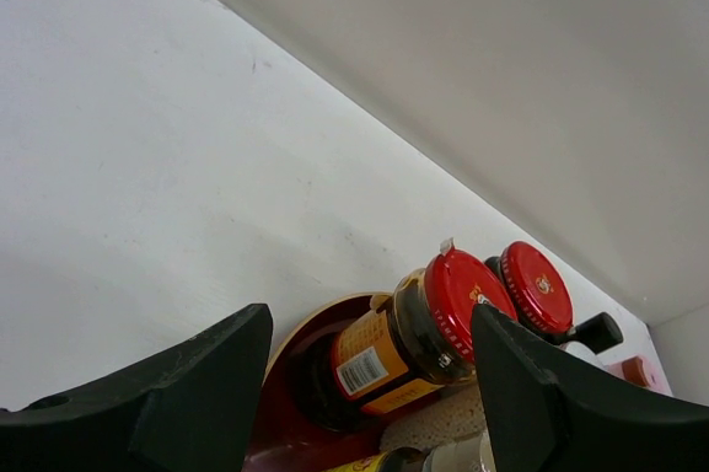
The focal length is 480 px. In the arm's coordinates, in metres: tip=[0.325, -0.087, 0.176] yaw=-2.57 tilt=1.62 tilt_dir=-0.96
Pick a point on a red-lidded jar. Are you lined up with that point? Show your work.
Red-lidded jar: pixel (408, 347)
Spot straight below the gripper: (162, 461)
Offset right in the picture ≈ 0.069 m
Offset up in the picture ≈ 0.044 m
Picture right, in the arm's axes = (cos(yaw), sin(yaw)) = (cos(-2.57), sin(-2.57)) = (-0.841, -0.541)
Picture up, in the arm's axes = (-sin(yaw), cos(yaw)) = (0.541, -0.841)
Move = offset right × picture right + offset up × picture up = 0.069 × (-0.841, -0.541) + 0.044 × (0.541, -0.841) = (-0.034, -0.074) m
Target = tip + move = (0.325, -0.087) + (-0.034, -0.074) = (0.291, -0.161) m
Length of the move = √((-0.034)² + (-0.074)²) = 0.081 m
Lined up (within 0.02 m)? 0.081 ≥ 0.02, so no
